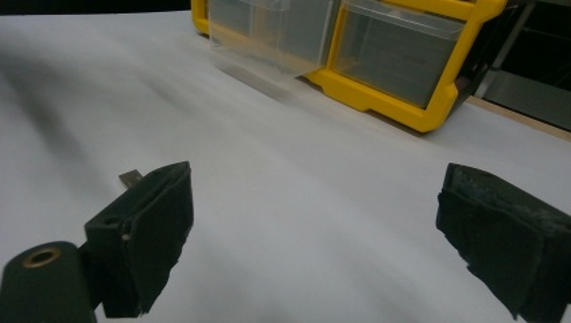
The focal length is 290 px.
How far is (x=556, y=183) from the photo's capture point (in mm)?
256

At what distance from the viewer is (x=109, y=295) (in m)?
0.060

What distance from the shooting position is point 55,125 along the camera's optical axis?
0.231 m

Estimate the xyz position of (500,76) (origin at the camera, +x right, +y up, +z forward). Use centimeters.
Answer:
(121.8, 48.2, 164.3)

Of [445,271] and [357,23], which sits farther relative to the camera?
[357,23]

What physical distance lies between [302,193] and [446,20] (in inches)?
7.41

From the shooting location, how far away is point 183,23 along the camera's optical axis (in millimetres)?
512

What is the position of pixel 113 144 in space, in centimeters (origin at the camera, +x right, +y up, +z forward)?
(-13.0, 1.3, 22.2)

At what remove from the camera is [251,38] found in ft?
0.963

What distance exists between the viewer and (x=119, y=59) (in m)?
0.350

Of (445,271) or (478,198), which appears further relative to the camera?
(445,271)

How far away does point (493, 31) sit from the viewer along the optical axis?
27.4 cm

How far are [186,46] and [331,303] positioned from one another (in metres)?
0.396

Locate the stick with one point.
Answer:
[129,178]

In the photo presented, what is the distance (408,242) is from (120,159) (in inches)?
8.01

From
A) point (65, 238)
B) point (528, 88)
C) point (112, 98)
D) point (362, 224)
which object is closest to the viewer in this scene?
point (65, 238)

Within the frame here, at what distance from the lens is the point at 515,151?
0.964ft

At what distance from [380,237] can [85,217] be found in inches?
6.89
